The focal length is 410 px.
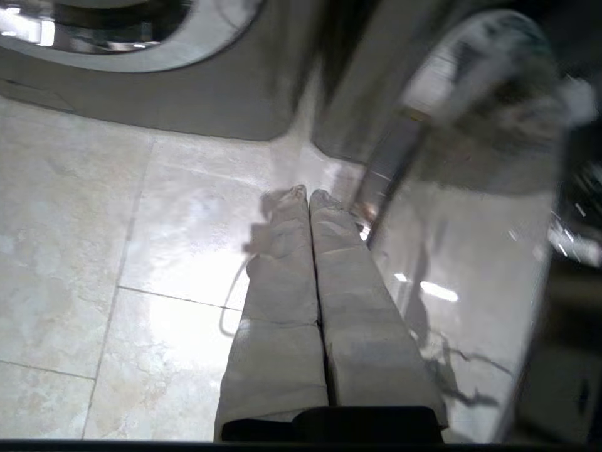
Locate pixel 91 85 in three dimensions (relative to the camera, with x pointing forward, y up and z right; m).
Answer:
(0.678, 0.244, -0.363)

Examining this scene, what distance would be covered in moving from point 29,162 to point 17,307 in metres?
0.332

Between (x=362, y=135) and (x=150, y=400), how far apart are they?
2.377 feet

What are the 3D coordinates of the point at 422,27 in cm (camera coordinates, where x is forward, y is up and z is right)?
(43.4, 20.6, 12.4)

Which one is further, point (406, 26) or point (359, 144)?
point (359, 144)

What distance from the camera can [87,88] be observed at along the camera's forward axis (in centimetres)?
69.4

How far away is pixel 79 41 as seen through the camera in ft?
1.650

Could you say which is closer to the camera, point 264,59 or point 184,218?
point 264,59

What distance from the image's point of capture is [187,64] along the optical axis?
0.545 metres

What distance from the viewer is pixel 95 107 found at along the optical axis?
0.798 m

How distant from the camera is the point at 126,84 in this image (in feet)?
2.170

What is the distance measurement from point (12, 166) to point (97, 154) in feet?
0.661

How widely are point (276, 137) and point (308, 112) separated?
112mm

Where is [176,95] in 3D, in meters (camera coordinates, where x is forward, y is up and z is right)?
(0.684, 0.224, -0.215)

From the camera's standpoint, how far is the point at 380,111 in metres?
0.650

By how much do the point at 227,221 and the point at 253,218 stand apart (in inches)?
2.34

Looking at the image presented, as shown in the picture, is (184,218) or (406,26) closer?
(406,26)

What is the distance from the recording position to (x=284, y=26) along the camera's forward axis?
1.546 feet

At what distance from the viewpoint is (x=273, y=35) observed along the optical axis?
487mm

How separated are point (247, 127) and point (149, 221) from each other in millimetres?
312

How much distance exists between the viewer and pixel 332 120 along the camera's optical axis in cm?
75.3
